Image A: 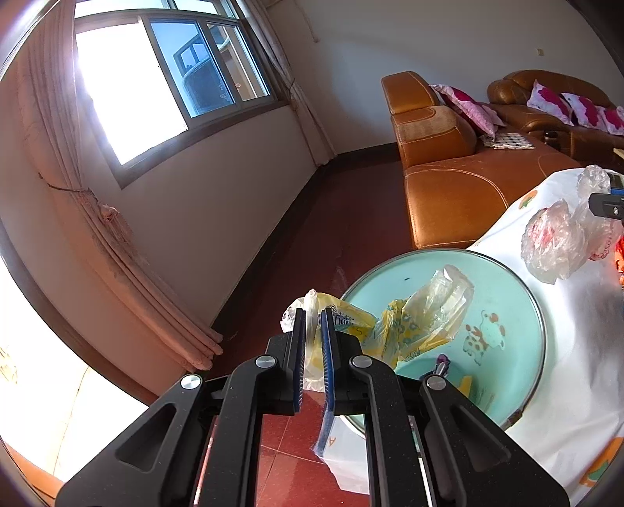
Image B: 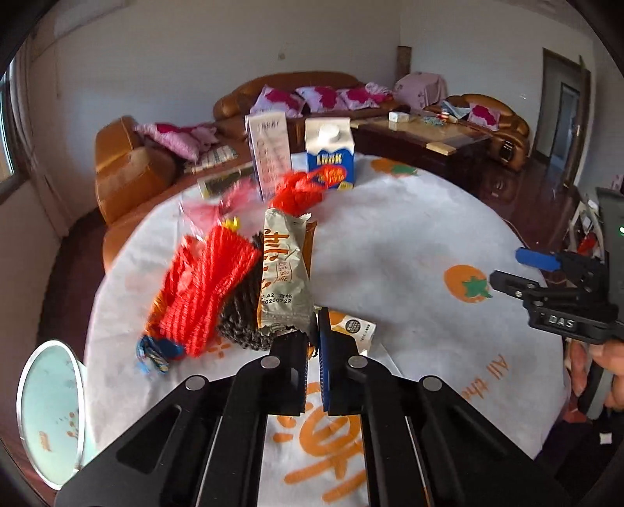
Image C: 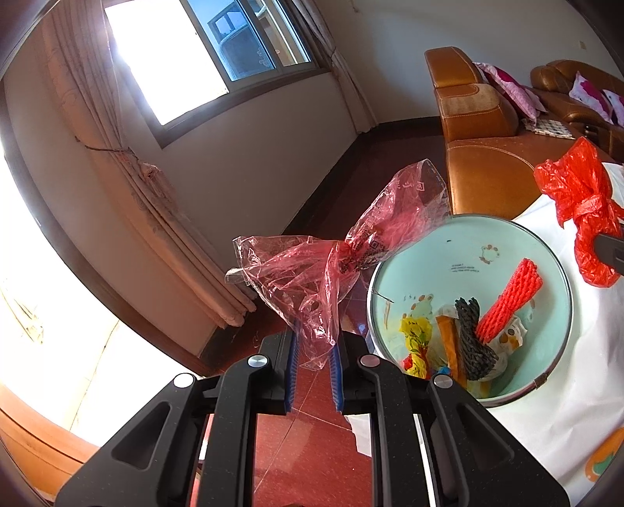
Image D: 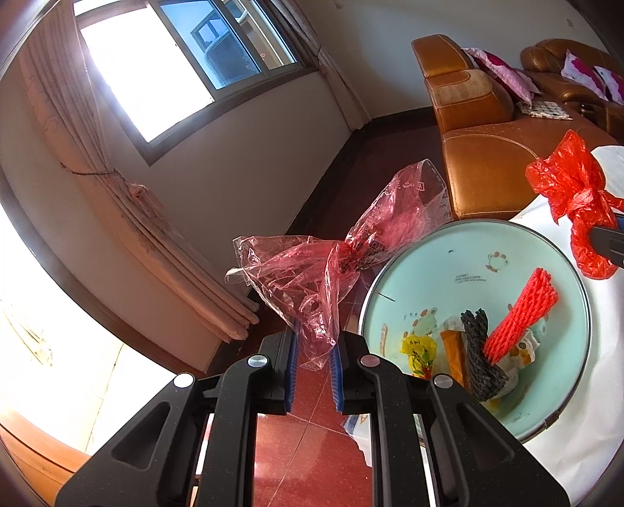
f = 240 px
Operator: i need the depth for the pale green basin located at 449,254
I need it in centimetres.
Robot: around 25.0 cm
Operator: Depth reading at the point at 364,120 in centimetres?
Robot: around 220.1 cm
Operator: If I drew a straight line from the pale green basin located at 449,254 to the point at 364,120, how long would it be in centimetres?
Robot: around 244.8 cm
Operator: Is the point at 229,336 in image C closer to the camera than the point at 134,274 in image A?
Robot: no
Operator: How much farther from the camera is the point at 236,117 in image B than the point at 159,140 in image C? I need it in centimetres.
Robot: 121.2 cm
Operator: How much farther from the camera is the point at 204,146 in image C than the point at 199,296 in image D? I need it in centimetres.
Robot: 13.0 cm
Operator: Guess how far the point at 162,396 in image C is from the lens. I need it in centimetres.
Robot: around 5.2 cm
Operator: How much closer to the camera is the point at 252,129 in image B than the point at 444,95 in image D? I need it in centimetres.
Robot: 48.6 cm
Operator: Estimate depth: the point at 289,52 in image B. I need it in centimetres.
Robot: around 220.5 cm
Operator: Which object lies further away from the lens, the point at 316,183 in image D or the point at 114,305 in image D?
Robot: the point at 316,183 in image D
